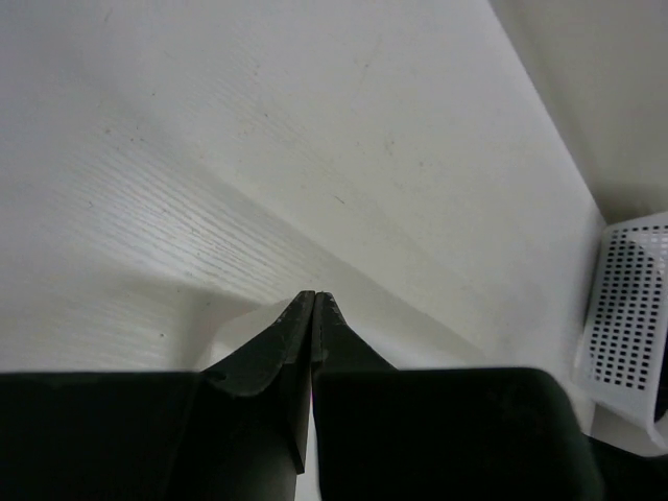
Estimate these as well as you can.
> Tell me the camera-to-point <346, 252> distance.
~289 millimeters
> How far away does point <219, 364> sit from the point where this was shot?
~83 millimeters
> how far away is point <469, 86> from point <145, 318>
~346 millimeters
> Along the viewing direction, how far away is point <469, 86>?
~382 millimeters
